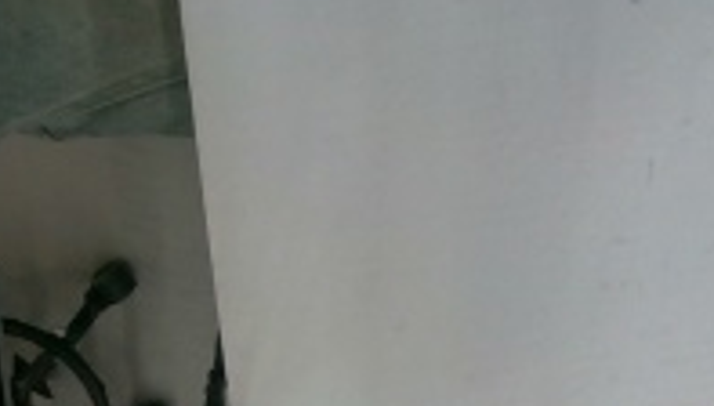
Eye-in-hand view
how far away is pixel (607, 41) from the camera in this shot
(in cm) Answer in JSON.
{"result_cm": 41.6}

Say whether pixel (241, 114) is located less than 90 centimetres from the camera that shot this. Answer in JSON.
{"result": true}

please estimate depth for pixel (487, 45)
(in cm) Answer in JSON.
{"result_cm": 41.0}

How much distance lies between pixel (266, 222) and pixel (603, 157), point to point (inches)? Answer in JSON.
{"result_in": 7.2}

